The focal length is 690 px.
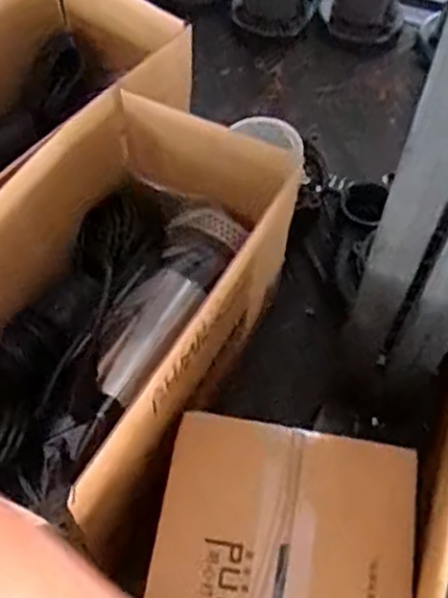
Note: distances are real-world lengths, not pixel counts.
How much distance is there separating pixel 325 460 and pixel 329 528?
50mm

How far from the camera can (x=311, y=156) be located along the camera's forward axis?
79.0 cm

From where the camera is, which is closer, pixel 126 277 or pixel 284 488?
pixel 284 488

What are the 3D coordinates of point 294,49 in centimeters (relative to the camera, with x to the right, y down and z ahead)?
(10.1, -35.6, 99.8)

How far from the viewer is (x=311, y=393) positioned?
0.682 meters

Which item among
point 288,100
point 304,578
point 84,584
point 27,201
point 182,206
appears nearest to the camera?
point 84,584

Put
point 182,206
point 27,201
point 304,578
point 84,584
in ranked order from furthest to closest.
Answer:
point 182,206, point 27,201, point 304,578, point 84,584

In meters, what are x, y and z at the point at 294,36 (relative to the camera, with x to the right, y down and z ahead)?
(0.101, -0.371, 0.991)

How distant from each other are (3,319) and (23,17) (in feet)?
1.049

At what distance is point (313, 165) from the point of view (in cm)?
79.7

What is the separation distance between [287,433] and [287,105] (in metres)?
0.547

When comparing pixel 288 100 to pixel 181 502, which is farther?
pixel 288 100

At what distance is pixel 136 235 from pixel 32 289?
0.108m

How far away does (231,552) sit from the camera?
489 mm

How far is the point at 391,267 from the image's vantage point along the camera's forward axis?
517 millimetres

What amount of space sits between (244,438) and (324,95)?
594mm

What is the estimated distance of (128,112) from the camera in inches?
25.01

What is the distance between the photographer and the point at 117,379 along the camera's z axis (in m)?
0.601

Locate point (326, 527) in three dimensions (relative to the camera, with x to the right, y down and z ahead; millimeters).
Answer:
(74, 165, 497)

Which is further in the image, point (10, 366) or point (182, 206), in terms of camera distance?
point (182, 206)

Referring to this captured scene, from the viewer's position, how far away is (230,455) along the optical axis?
0.520m

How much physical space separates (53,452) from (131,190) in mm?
258

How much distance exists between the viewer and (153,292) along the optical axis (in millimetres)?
638
